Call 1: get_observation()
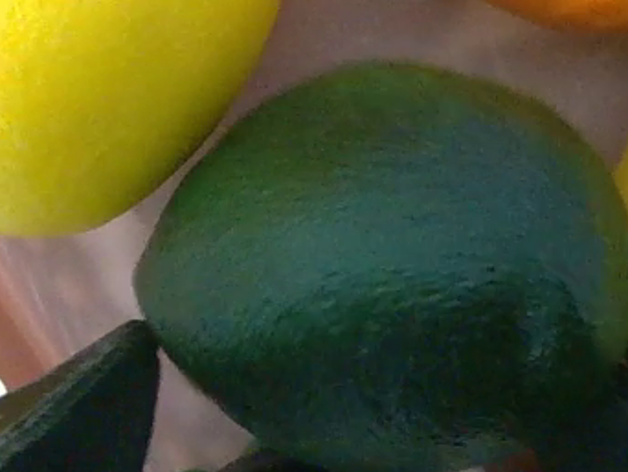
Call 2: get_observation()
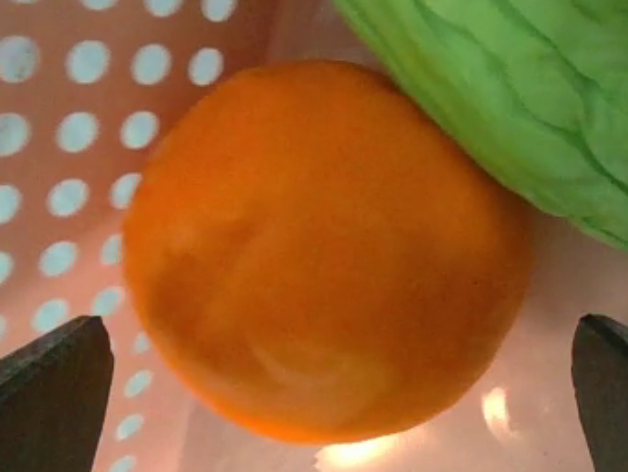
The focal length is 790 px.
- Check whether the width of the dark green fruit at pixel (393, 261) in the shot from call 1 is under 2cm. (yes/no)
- no
